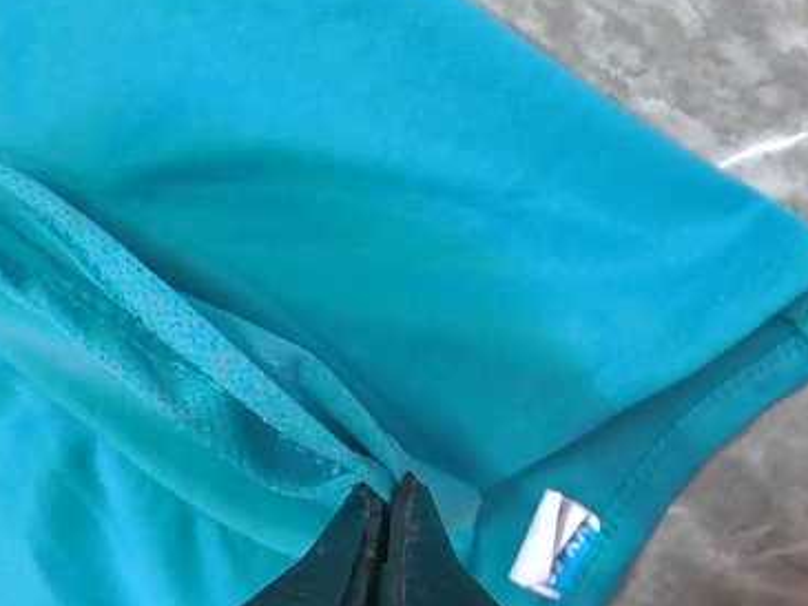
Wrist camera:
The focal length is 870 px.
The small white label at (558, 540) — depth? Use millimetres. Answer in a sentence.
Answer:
The small white label at (558, 540) lies at roughly 222 mm from the camera.
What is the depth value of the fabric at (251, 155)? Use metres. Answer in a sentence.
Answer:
The z-distance from the camera to the fabric at (251, 155) is 0.21 m.
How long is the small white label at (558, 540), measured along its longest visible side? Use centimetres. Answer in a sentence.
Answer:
Tip to tip, the small white label at (558, 540) measures about 3 cm.
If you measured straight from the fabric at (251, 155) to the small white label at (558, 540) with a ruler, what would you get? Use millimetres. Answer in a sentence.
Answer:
The estimated distance from the small white label at (558, 540) to the fabric at (251, 155) is 123 mm.
